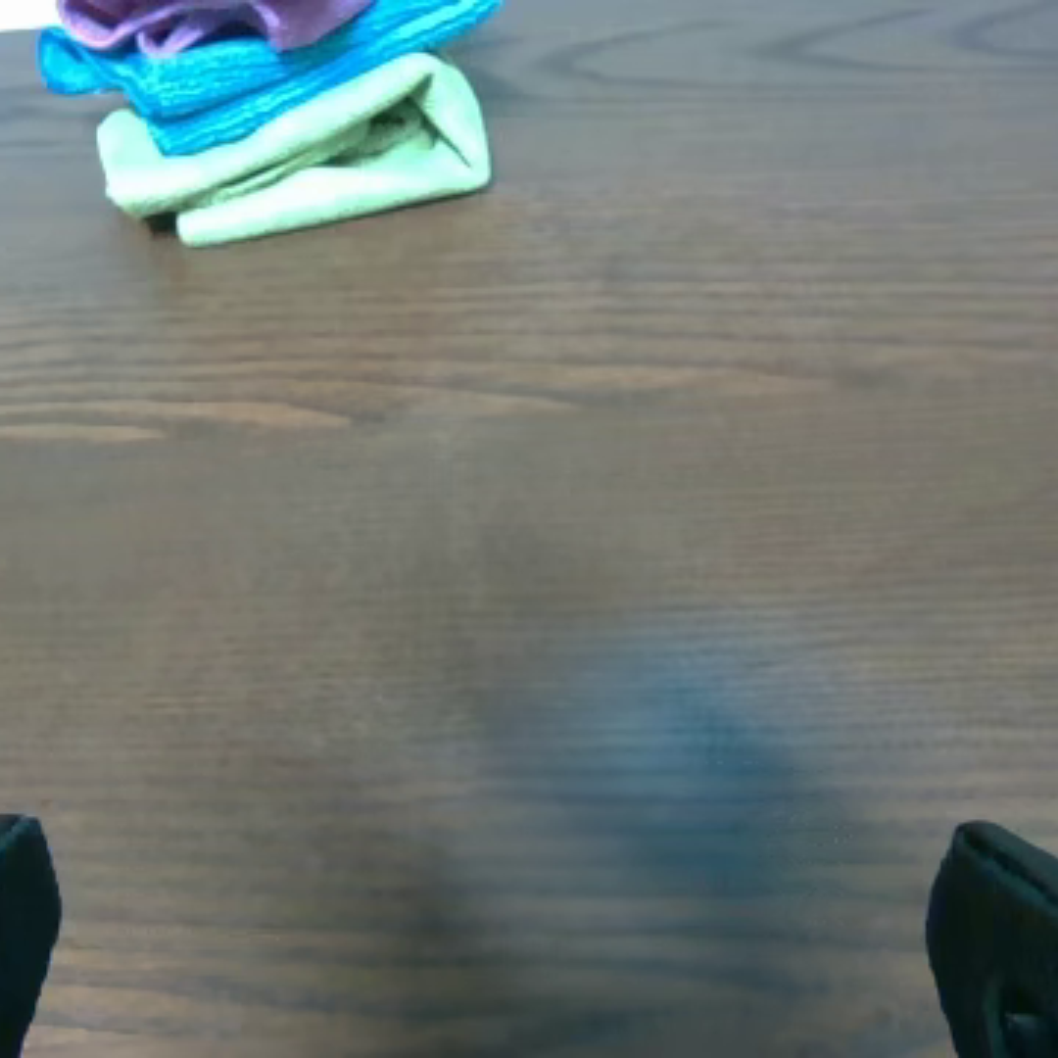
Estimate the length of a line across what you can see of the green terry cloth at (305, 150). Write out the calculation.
True span ≈ 15.1 cm
Edges: (106, 189), (481, 117)
Span in the image = √((481 - 106)² + (189 - 117)²) = 382 px
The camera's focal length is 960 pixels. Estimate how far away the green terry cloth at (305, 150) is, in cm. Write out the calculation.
Depth = focal length · true span / span in the image = 960 · 15.1 / 382 = 37.9 cm
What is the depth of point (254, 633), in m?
0.263
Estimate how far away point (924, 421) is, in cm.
30.1
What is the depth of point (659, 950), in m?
0.204
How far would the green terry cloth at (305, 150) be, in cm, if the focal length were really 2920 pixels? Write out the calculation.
Depth = focal length · true span / span in the image = 2920 · 15.1 / 382 = 115.4 cm
